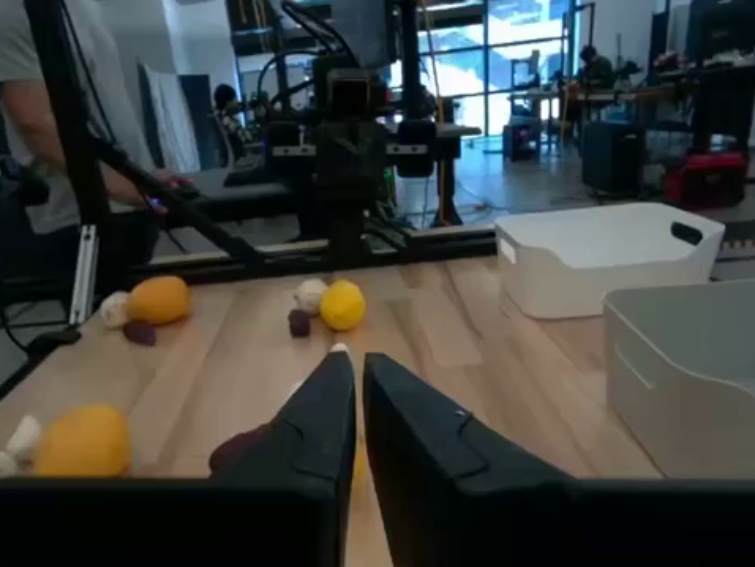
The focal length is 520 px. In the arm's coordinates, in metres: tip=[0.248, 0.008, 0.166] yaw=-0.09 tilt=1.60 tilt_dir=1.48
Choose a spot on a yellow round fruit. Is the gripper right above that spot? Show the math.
Yellow round fruit: at (84, 446)
Spot straight below the gripper: below the image
Error right in the image ≈ -0.182 m
Error up in the image ≈ 0.189 m
Image right, in the arm's axes = (cos(yaw), sin(yaw)) = (cos(-0.09), sin(-0.09)) = (0.996, -0.090)
Image up, in the arm's axes = (-sin(yaw), cos(yaw)) = (0.090, 0.996)
Move = error right · image right + error up · image up = -0.182 · (0.996, -0.090) + 0.189 · (0.090, 0.996) = (-0.164, 0.205) m
Goal = tip + move = (0.248, 0.008) + (-0.164, 0.205) = (0.084, 0.213) m
Length of the move = √((-0.164)² + 0.205²) = 0.263 m
Lined up (within 0.02 m)? 0.263 ≥ 0.02, so no
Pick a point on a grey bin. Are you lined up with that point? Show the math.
Grey bin: at (709, 343)
Spot straight below the gripper: below the image
Error right in the image ≈ 0.272 m
Error up in the image ≈ 0.255 m
Image right, in the arm's axes = (cos(yaw), sin(yaw)) = (cos(-0.09), sin(-0.09)) = (0.996, -0.090)
Image up, in the arm's axes = (-sin(yaw), cos(yaw)) = (0.090, 0.996)
Move = error right · image right + error up · image up = 0.272 · (0.996, -0.090) + 0.255 · (0.090, 0.996) = (0.294, 0.229) m
Goal = tip + move = (0.248, 0.008) + (0.294, 0.229) = (0.542, 0.237) m
Length of the move = √(0.294² + 0.229²) = 0.373 m
Lined up (within 0.02 m)? 0.373 ≥ 0.02, so no
